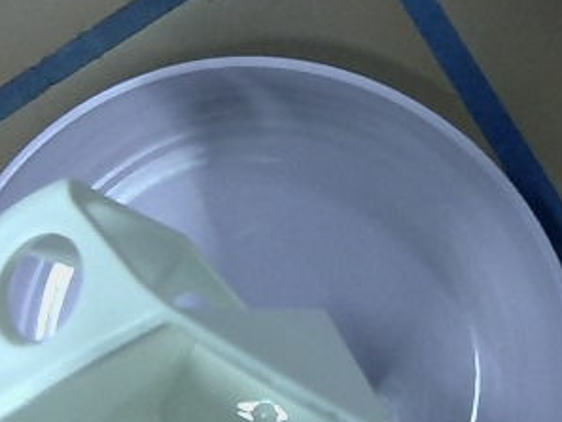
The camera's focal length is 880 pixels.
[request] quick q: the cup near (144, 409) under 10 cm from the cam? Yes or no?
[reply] no
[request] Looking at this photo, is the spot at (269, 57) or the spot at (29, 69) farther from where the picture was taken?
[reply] the spot at (29, 69)
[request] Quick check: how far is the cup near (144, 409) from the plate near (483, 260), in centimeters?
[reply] 11.3 cm
